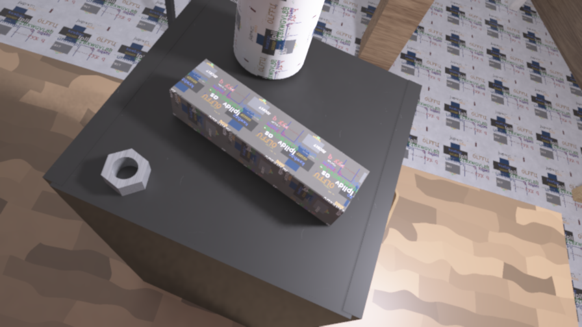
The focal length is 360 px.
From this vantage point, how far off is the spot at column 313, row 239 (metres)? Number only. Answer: 0.322
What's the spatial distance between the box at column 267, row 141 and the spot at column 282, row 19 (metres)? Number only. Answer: 0.107
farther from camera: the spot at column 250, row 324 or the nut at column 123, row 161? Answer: spot at column 250, row 324
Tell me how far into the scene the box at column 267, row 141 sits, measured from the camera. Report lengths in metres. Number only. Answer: 0.310
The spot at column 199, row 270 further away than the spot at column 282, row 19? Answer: yes
